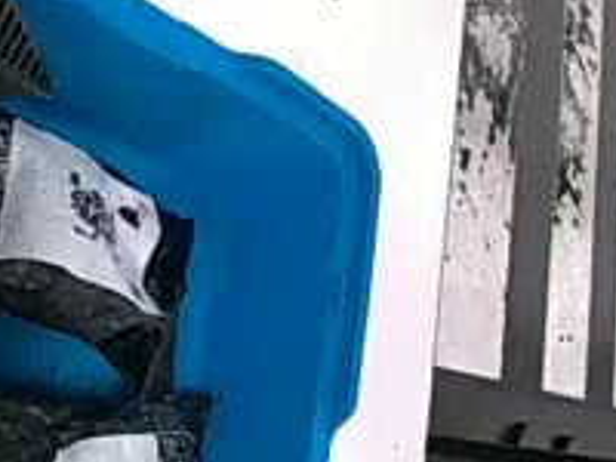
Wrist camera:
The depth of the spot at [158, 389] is 24.6 cm.
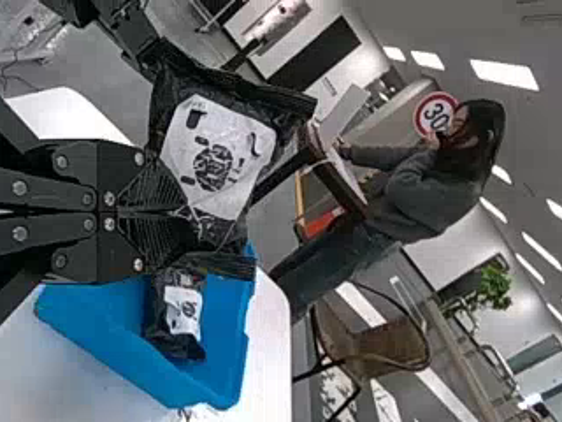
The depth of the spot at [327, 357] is 168.8 cm.
